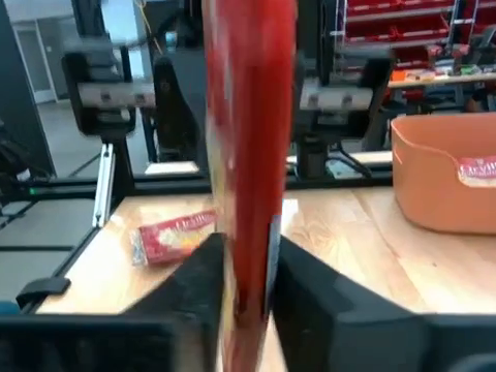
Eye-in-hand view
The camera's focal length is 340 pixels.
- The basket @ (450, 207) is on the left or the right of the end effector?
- The basket @ (450, 207)? right.
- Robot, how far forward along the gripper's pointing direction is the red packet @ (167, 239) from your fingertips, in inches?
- Approx. 12.0 inches.
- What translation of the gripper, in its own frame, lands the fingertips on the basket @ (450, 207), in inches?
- The hand-frame displacement from the fingertips to the basket @ (450, 207) is 11.2 inches to the right, 4.3 inches down and 10.9 inches forward.
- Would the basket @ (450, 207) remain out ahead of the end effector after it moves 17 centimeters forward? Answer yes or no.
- yes
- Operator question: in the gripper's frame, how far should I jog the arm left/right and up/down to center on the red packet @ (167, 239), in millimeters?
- Move 68 millimeters to the left and 169 millimeters down.
